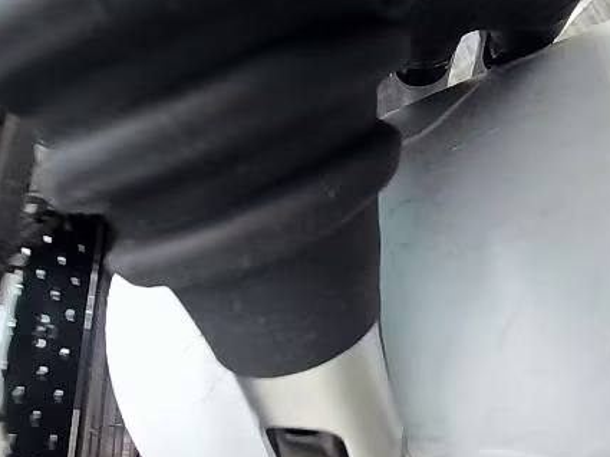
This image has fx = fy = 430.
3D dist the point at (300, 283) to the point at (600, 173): 0.063 m
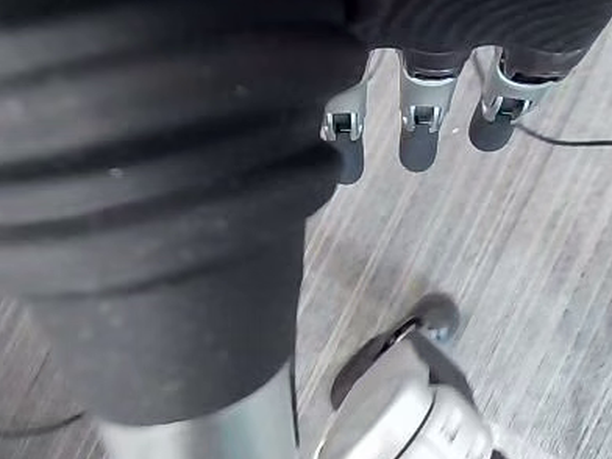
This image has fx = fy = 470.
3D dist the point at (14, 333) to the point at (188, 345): 0.766 m
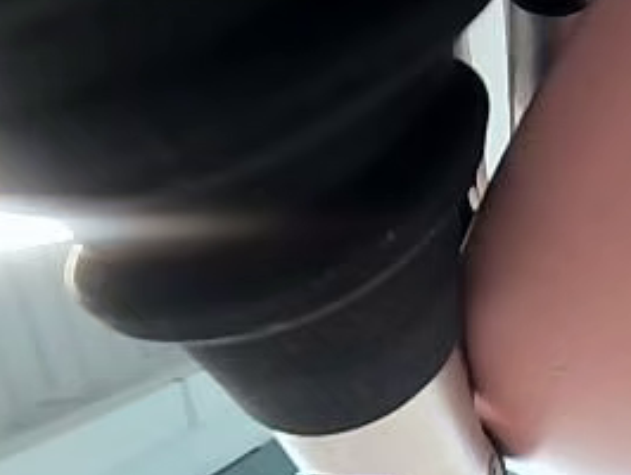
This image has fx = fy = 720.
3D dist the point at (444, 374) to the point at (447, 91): 0.034 m
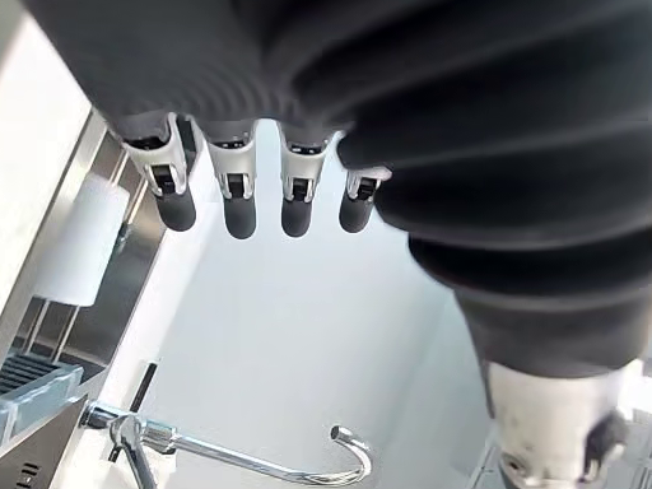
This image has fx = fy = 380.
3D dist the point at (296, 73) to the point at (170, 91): 0.030 m
